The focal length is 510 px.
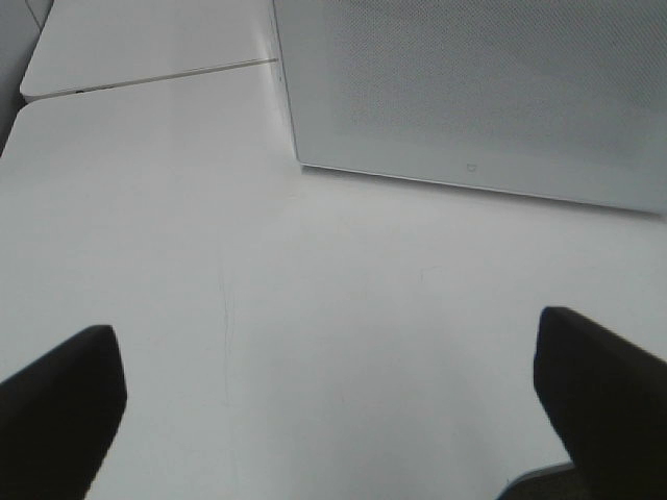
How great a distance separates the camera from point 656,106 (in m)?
0.371

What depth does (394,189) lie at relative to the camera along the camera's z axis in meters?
0.528

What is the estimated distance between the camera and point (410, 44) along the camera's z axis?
384mm

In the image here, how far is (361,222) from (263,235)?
9.7cm

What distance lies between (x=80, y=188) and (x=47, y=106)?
19.9 cm

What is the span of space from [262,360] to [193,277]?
0.114 m

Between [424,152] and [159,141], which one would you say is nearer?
[424,152]

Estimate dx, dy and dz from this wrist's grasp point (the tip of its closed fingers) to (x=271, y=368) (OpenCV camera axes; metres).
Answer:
(-0.047, 0.079, 0.284)

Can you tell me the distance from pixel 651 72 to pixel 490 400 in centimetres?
25.2

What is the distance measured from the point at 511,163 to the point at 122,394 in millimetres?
402

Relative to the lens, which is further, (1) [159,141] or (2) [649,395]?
(1) [159,141]

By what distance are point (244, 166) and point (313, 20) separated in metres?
0.220

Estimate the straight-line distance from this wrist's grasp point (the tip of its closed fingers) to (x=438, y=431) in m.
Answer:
0.274

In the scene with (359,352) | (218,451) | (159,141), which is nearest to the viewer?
(218,451)

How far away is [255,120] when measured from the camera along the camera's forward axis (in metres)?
0.633

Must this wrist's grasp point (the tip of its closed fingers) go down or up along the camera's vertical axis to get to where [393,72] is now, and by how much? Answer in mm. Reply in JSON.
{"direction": "up", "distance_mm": 154}

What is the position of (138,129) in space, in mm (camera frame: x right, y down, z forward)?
(-241, -121, 643)

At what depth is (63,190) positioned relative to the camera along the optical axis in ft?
1.892

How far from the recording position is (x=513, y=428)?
35.7 centimetres

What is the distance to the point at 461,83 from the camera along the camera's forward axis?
0.400m

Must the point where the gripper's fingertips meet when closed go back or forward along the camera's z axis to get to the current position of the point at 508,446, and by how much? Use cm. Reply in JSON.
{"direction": "forward", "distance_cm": 22.9}

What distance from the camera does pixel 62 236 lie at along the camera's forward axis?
1.724ft

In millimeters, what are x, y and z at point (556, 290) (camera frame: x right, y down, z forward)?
(186, 52, 429)

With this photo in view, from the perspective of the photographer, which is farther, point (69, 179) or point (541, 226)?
point (69, 179)

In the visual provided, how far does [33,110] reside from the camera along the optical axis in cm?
69.4

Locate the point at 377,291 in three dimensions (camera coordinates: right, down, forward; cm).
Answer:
(4.0, 5.5, 44.4)

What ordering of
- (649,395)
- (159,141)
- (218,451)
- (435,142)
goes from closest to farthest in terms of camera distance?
(649,395), (218,451), (435,142), (159,141)
